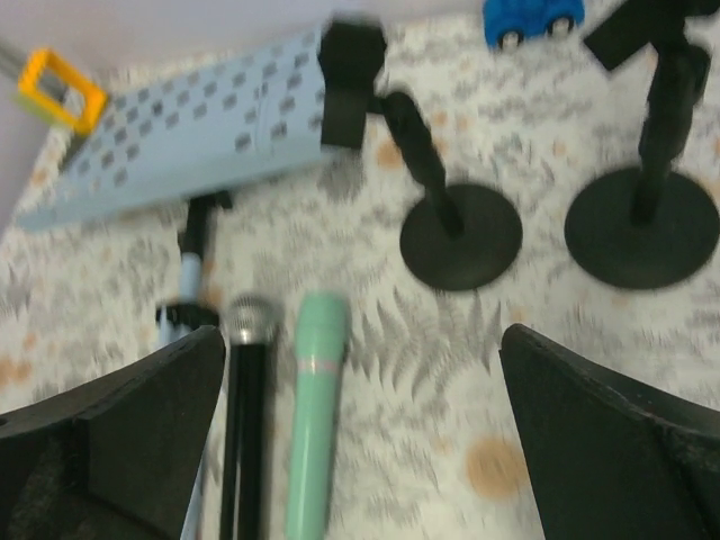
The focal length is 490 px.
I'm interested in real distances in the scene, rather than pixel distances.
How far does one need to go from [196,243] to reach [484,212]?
304 mm

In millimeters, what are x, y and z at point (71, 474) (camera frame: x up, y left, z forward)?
(-31, 44, 73)

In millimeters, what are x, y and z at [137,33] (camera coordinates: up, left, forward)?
(327, 307, 672)

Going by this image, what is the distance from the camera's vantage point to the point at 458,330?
41.5 centimetres

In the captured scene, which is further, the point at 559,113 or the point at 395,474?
the point at 559,113

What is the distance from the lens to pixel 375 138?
20.68 inches

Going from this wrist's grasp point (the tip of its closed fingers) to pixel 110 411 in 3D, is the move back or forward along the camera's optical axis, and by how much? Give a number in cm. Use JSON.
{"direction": "back", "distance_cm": 6.5}

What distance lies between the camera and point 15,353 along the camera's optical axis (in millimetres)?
616

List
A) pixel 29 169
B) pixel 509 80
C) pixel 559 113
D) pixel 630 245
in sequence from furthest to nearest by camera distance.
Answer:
pixel 29 169 → pixel 509 80 → pixel 559 113 → pixel 630 245

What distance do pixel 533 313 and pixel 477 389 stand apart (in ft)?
0.255

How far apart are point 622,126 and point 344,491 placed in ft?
1.302

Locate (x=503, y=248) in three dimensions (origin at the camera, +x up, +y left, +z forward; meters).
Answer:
(0.019, -0.122, 0.413)

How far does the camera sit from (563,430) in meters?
0.103

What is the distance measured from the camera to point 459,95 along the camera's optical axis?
0.506 m

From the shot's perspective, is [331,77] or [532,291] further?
[532,291]

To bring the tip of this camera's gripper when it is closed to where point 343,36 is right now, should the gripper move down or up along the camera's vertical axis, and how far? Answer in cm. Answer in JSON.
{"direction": "up", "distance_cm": 13.9}

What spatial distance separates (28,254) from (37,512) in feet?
2.454

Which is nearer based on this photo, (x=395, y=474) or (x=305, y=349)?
(x=395, y=474)

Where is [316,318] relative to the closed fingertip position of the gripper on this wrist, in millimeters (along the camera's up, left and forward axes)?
(-23, 38, 276)

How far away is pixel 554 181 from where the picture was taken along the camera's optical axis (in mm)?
432

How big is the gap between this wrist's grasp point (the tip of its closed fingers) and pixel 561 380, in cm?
6.3

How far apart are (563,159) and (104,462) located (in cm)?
44.2

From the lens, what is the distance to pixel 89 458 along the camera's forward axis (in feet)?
0.253

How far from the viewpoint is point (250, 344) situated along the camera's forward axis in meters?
0.442

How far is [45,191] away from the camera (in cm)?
72.0

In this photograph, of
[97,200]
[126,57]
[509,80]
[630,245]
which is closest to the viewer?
[630,245]

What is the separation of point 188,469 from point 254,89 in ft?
1.700
